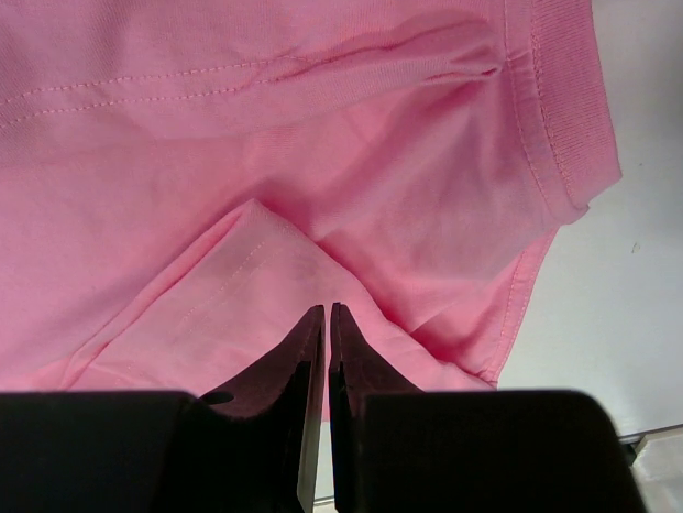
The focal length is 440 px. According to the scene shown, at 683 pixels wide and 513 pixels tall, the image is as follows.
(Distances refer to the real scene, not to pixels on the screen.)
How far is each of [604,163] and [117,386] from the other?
0.225 metres

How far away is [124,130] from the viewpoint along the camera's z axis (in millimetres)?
133

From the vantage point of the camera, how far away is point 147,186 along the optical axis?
0.494ft

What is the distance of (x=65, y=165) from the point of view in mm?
141

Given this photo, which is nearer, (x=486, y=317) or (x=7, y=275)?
(x=7, y=275)

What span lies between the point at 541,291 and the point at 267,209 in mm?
148

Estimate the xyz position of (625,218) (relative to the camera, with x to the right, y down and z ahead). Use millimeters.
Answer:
(129, -17, 194)

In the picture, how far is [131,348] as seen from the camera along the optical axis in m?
0.191

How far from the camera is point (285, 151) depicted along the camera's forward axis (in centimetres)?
14.7

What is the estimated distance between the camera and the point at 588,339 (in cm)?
25.5

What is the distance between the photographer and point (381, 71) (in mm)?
116

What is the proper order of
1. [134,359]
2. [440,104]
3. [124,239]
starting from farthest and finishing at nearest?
[134,359] → [124,239] → [440,104]

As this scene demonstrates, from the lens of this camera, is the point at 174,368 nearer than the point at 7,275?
No

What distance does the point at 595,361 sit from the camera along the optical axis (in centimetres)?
27.3

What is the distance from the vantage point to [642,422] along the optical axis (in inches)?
13.63

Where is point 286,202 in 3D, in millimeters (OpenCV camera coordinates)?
(-20, -20, 160)

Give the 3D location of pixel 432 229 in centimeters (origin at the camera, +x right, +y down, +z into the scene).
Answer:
(3.4, -1.0, 16.3)

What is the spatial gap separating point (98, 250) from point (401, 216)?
0.382 ft

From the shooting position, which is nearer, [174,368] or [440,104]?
[440,104]

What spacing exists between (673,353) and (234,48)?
32.0 centimetres

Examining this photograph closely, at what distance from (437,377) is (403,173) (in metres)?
0.120

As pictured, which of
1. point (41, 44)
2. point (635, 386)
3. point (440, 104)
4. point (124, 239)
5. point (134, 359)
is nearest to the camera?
point (41, 44)

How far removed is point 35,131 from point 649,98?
206mm
